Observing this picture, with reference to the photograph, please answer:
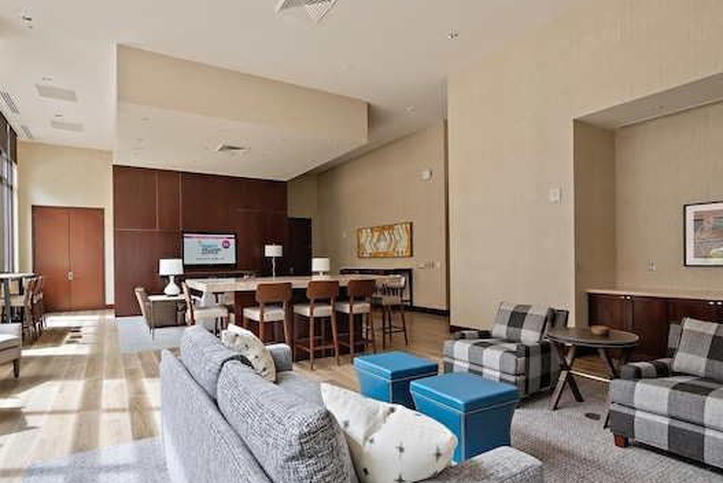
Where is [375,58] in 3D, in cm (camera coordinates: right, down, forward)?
(19, -258, 595)

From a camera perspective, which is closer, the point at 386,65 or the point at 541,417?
the point at 541,417

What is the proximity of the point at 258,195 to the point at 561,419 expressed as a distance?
878 cm

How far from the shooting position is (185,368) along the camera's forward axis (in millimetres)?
2039

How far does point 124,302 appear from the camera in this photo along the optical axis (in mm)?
8765

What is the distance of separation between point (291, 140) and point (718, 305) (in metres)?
6.11

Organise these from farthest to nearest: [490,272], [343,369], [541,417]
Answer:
[490,272] → [343,369] → [541,417]

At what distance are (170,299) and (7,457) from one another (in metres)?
4.56

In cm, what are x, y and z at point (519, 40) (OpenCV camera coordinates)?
(208, -266, 566)

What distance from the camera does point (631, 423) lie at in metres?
2.64

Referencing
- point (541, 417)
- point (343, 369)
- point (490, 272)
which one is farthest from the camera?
point (490, 272)

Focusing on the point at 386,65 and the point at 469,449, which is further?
the point at 386,65

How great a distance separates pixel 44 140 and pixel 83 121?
205 centimetres

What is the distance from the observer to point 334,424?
1.06 metres

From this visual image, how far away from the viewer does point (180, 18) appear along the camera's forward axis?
486 centimetres

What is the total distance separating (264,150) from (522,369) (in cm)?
604

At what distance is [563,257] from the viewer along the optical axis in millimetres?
5069

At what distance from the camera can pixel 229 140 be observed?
713 cm

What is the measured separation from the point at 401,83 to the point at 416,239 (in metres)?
3.63

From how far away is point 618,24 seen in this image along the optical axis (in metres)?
4.62

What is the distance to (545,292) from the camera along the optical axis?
5261mm

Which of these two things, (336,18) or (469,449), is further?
(336,18)

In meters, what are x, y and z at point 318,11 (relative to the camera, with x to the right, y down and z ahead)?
(-0.49, -2.62, 4.81)
